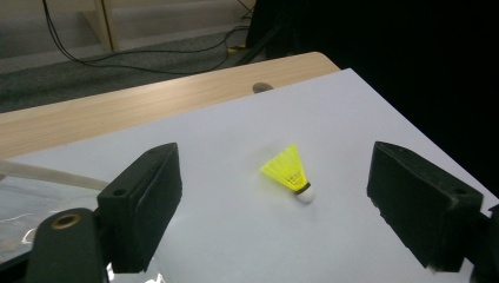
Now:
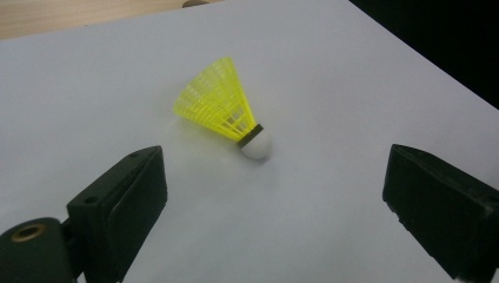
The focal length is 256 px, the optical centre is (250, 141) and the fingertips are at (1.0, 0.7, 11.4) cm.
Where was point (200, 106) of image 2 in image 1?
[278, 171]
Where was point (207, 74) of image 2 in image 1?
[284, 154]
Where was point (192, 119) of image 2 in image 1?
[272, 177]
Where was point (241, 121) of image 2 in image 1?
[299, 180]
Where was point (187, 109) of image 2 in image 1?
[270, 171]
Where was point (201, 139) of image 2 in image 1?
[272, 187]
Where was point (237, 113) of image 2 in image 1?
[297, 175]
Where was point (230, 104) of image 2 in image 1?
[293, 170]
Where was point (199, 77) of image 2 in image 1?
[279, 155]
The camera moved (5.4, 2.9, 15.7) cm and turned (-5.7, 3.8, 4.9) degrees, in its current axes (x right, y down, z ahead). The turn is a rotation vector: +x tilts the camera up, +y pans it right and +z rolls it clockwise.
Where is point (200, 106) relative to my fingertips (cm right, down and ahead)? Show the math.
Same point in image 1: (278, 171)
Lens distortion: small
Corrected for the turn = (278, 171) rotated by (5.7, -3.8, -4.9) degrees = (262, 144)
Parallax in x = 262 − 200 = 62 px
Pixels from centre = 262 − 250 = 12 px
Depth = (focal length × move right − pixels from centre × move ahead) / parallax = (256 × 5.4 − 12 × 15.7) / 62 = (1382.4 − 188.4) / 62 = 1194 / 62 = 19.3 cm
Right of the camera = (x − centre x) × depth / focal length = (200 − 250) × 19.3 / 256 = -3.8 cm
Down from the camera = (y − centre y) × depth / focal length = (106 − 141) × 19.3 / 256 = -2.6 cm
Offset = (right, down, depth) − fingertips = (-3.8, -2.6, 19.3) − (1.0, 0.7, 11.4) = (-4.8, -3.3, 7.9) cm
Would the fingertips close on that exact spot? no
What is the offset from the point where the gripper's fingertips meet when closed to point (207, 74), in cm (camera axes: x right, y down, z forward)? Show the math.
Same point in image 1: (284, 154)
Lens distortion: small
Corrected for the turn = (284, 154) rotated by (5.7, -3.8, -4.9) degrees = (267, 126)
Parallax in x = 267 − 207 = 60 px
Pixels from centre = 267 − 250 = 17 px
Depth = (focal length × move right − pixels from centre × move ahead) / parallax = (256 × 5.4 − 17 × 15.7) / 60 = (1382.4 − 266.9) / 60 = 1115.5 / 60 = 18.6 cm
Right of the camera = (x − centre x) × depth / focal length = (207 − 250) × 18.6 / 256 = -3.1 cm
Down from the camera = (y − centre y) × depth / focal length = (74 − 141) × 18.6 / 256 = -4.9 cm
Offset = (right, down, depth) − fingertips = (-3.1, -4.9, 18.6) − (1.0, 0.7, 11.4) = (-4.1, -5.6, 7.2) cm
Would the fingertips close on that exact spot? no
